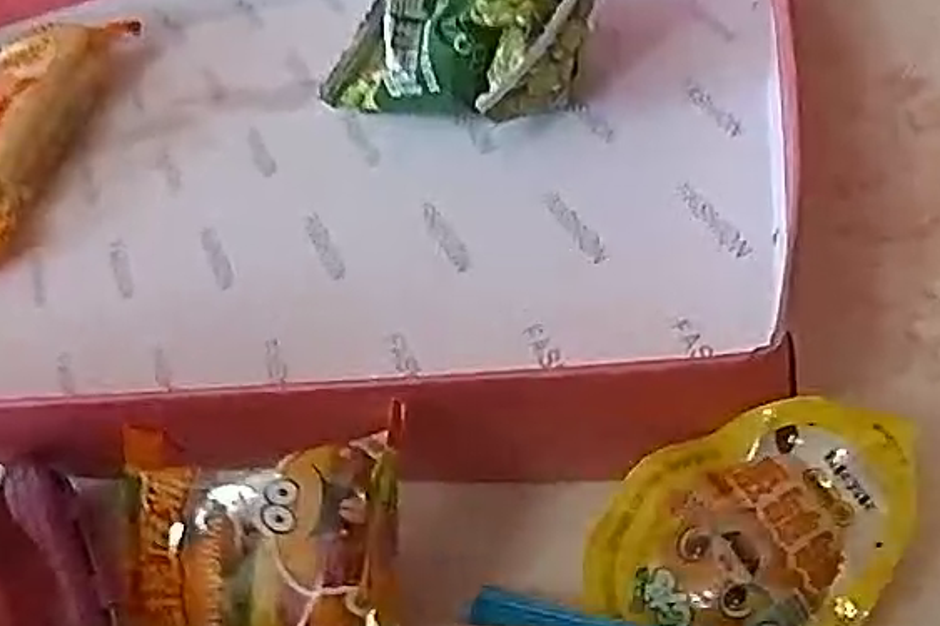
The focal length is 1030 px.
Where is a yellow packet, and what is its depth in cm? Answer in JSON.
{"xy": [767, 533], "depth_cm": 13.3}
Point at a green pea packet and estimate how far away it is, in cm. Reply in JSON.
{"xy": [480, 12], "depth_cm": 20.3}
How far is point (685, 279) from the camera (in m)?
0.18
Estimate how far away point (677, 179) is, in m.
0.20
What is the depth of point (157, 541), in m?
0.14
